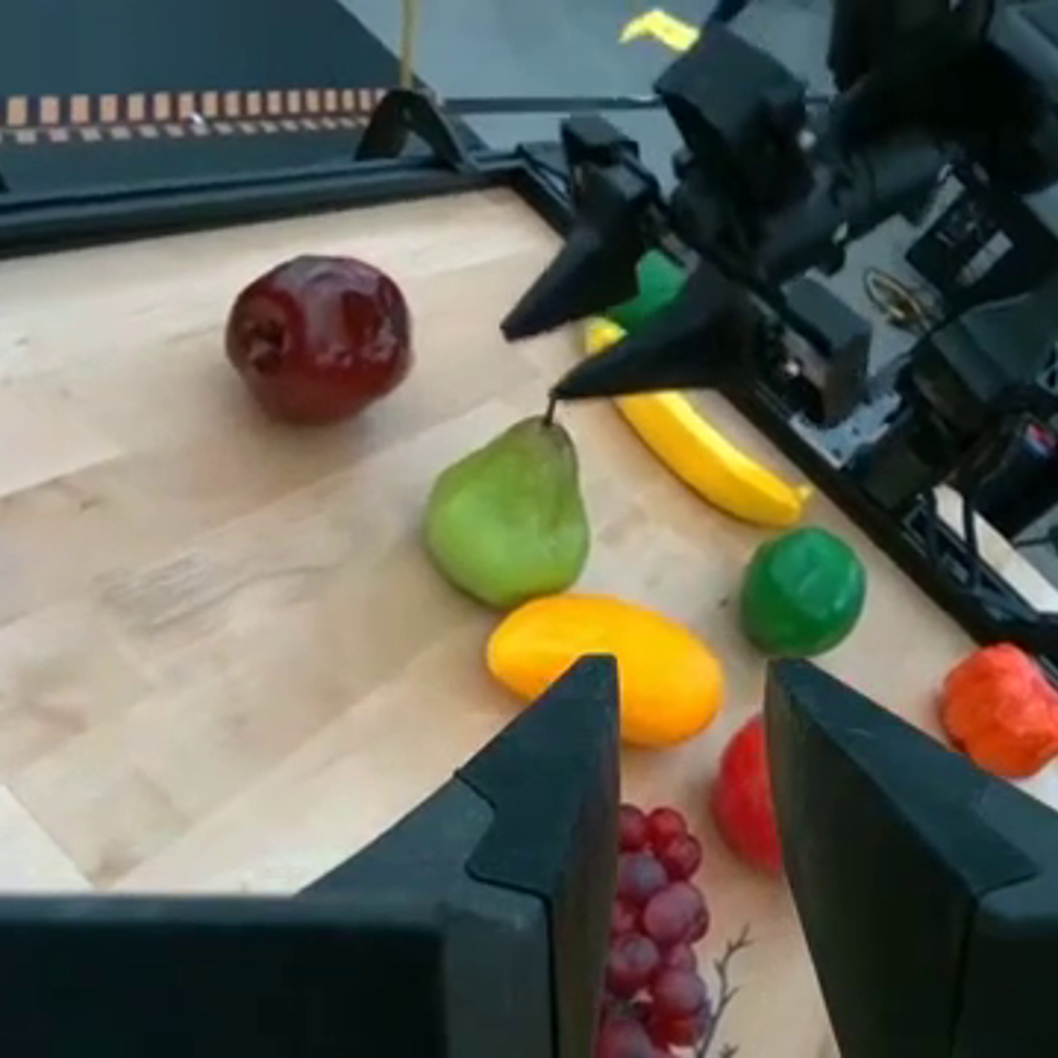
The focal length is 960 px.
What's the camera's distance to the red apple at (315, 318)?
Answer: Approx. 405 millimetres.
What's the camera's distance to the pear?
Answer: Approx. 414 millimetres.
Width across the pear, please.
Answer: Approx. 70 millimetres.
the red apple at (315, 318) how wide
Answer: Approx. 78 millimetres.
